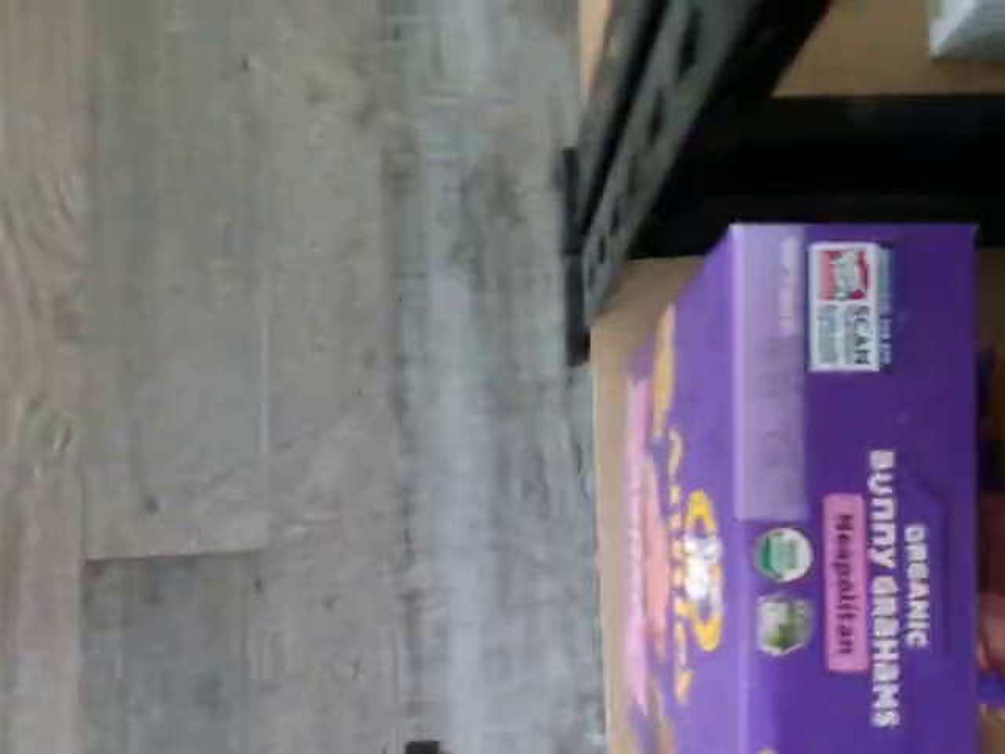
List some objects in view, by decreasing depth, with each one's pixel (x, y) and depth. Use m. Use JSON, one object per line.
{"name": "black metal shelving unit", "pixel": [683, 139], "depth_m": 0.197}
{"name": "purple bunny grahams box", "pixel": [801, 435], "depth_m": 0.179}

